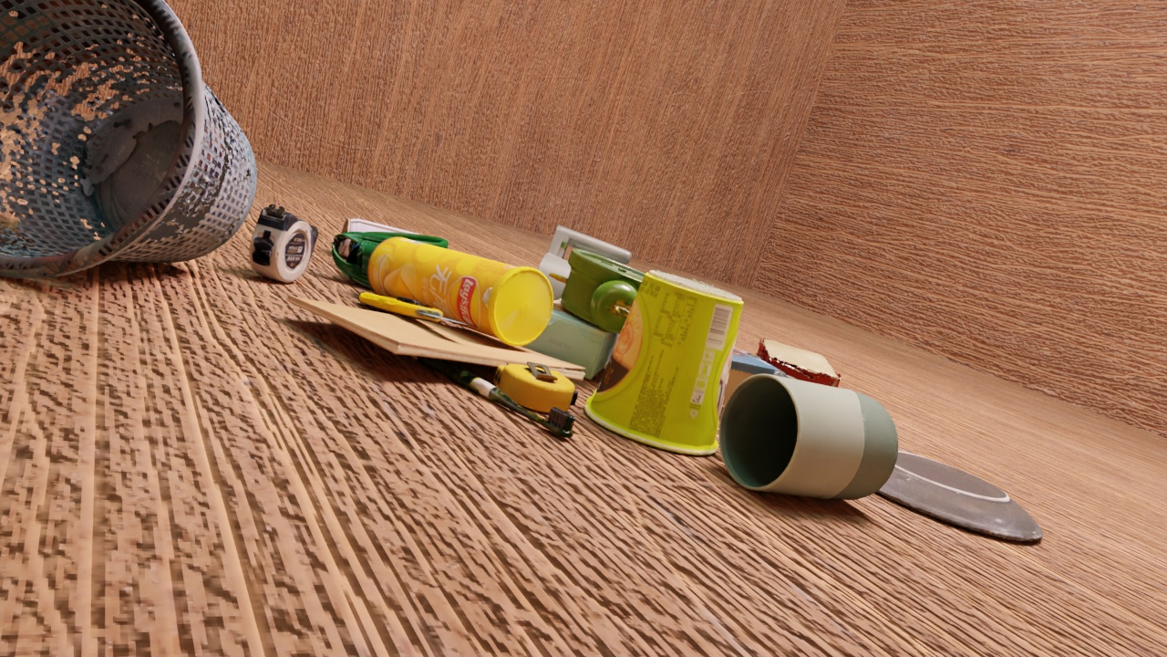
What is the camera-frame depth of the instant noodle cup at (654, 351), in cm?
66.3
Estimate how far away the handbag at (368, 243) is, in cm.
96.3
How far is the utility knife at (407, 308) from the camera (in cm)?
75.4
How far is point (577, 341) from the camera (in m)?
0.842
